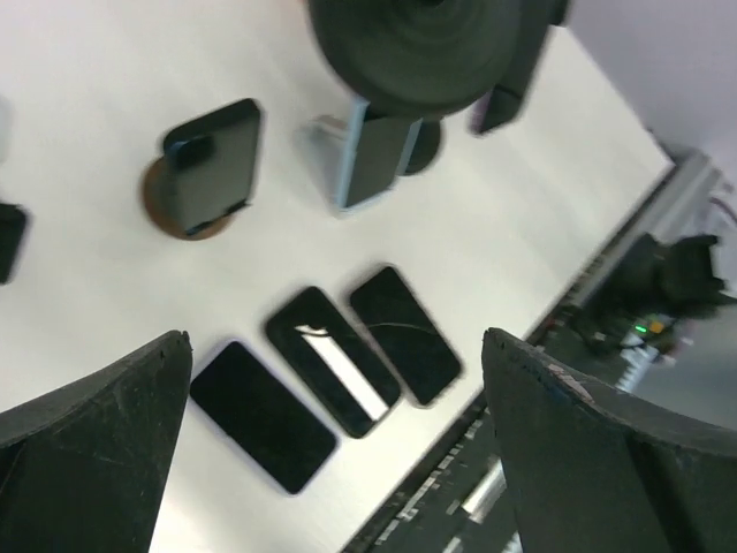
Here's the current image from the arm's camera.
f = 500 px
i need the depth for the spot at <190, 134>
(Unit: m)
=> 0.308 m
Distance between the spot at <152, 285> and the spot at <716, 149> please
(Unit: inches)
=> 32.5 in
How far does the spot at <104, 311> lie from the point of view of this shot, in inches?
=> 17.1 in
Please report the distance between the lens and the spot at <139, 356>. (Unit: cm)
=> 11.4 cm
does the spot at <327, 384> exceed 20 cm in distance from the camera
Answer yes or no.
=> Yes
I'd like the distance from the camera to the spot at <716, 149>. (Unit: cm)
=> 78.0 cm
